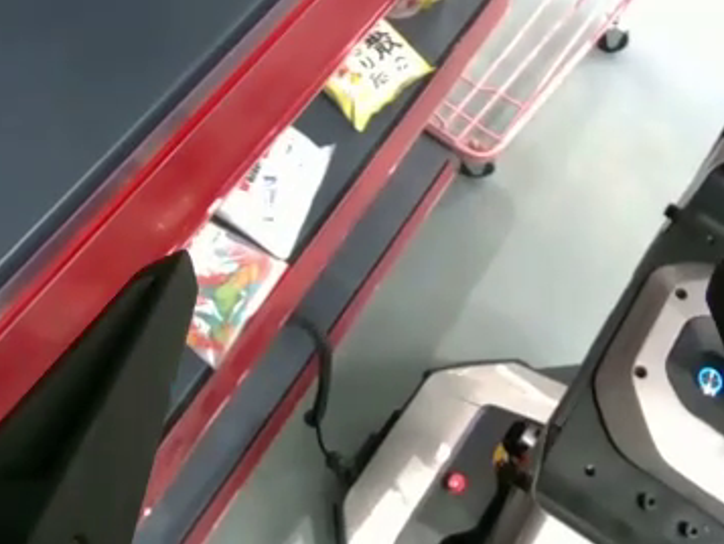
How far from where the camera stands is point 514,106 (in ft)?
4.673

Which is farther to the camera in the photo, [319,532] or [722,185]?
[319,532]

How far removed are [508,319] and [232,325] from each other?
0.777 metres

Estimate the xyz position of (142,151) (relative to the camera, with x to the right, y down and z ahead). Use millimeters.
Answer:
(-80, -44, 253)

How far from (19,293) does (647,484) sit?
31.3 cm

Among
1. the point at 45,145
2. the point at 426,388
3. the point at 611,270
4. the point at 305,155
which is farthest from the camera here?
the point at 611,270

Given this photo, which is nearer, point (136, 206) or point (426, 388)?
point (136, 206)

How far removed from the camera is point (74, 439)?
0.086m

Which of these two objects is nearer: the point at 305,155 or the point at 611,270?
the point at 305,155

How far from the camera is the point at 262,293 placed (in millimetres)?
687

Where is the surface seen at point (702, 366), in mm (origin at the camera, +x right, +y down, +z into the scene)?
(194, 54, 363)

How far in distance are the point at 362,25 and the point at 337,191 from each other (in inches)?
16.05

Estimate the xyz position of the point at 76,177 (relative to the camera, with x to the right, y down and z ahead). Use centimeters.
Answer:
(-10.2, -3.3, 24.5)

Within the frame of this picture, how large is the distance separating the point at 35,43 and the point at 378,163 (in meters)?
0.533

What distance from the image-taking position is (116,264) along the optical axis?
0.251 m

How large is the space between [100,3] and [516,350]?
3.737ft

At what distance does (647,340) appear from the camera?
0.370 meters

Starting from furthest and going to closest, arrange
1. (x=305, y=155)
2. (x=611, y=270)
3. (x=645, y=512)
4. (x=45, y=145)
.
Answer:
(x=611, y=270) > (x=305, y=155) > (x=645, y=512) > (x=45, y=145)

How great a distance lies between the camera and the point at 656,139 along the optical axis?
152.8 centimetres

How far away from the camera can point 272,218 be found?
0.699m

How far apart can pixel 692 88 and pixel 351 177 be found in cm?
123.3

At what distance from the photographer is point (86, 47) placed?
26.5 centimetres

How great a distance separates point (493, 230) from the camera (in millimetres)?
1377
